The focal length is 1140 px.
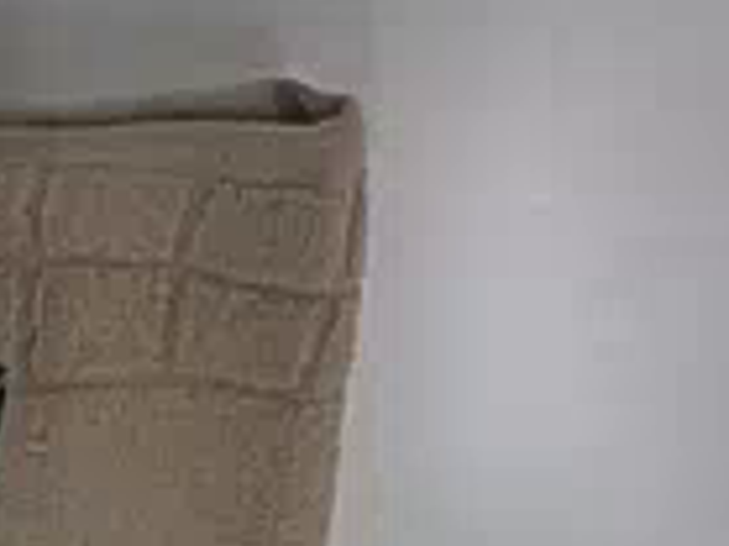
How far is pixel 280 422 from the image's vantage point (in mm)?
266

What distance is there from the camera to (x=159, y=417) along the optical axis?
25.8 cm

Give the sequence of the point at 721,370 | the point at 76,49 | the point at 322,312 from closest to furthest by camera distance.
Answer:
the point at 76,49 → the point at 322,312 → the point at 721,370

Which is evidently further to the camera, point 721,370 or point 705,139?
point 721,370

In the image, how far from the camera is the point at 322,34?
232 mm

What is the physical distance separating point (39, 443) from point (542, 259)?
0.129 meters

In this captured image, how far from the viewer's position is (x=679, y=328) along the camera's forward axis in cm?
33.3

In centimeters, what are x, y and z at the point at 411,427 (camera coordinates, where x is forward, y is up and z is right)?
(30.3, -4.0, 1.3)

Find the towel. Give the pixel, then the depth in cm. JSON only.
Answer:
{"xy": [165, 532], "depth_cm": 27.5}

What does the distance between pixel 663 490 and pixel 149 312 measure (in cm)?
19.9

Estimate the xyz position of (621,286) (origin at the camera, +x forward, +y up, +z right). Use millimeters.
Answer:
(312, -3, 71)

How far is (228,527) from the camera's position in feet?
0.918

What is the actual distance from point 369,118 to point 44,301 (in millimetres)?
78

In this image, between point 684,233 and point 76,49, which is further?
point 684,233

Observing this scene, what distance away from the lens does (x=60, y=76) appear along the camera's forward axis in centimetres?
21.3

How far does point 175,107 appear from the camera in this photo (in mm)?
227

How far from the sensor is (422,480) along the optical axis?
0.315 meters

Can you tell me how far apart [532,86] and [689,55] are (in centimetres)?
4.7
